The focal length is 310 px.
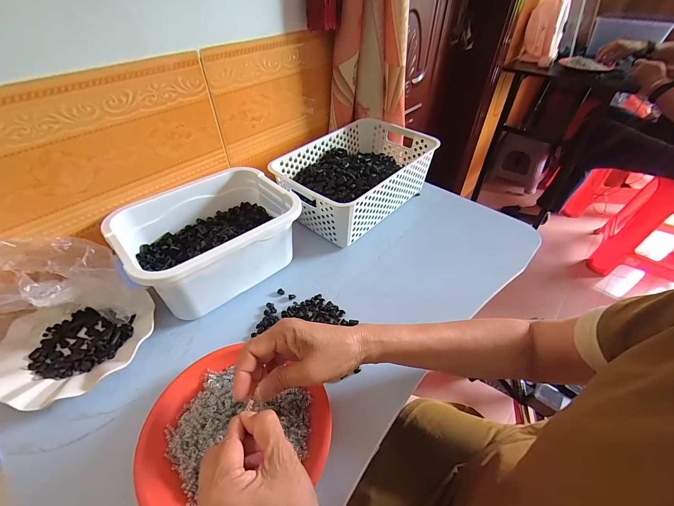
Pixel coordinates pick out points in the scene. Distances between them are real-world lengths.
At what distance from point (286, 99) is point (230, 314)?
0.412 metres

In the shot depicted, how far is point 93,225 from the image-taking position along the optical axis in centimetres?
44.4

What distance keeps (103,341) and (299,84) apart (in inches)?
21.03

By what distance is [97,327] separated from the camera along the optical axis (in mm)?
434

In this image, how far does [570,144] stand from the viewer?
128.6cm

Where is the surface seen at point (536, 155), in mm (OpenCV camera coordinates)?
(1067, -521, 1633)

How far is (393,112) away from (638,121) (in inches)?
40.58

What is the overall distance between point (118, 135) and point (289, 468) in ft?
1.505

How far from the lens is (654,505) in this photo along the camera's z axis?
165mm

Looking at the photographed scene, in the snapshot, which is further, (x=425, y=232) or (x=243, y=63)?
(x=425, y=232)

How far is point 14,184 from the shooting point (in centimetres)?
36.3

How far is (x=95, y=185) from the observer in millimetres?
426

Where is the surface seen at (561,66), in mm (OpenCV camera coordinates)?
(870, -721, 1181)

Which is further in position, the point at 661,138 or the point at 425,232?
the point at 661,138

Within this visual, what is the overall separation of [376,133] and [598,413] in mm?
628

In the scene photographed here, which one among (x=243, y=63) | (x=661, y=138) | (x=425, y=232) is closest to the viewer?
(x=243, y=63)

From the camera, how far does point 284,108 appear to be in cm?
59.3

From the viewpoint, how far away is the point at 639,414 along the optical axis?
192 mm

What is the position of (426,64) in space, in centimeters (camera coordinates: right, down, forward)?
(32.5, -68.7, 111.3)

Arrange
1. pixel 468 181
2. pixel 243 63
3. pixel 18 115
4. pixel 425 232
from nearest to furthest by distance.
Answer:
1. pixel 18 115
2. pixel 243 63
3. pixel 425 232
4. pixel 468 181

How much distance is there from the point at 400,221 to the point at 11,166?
56.9 centimetres

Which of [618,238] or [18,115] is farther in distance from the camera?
[618,238]

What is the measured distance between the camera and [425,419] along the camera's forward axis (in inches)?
18.93
